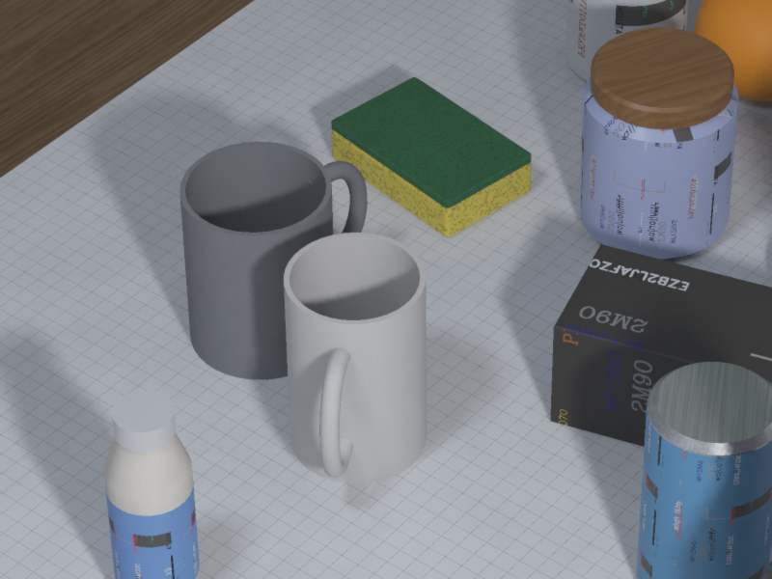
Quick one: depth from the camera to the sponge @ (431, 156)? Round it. ~6 ft
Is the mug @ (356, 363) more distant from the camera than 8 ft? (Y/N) N
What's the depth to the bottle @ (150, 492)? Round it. ~5 ft
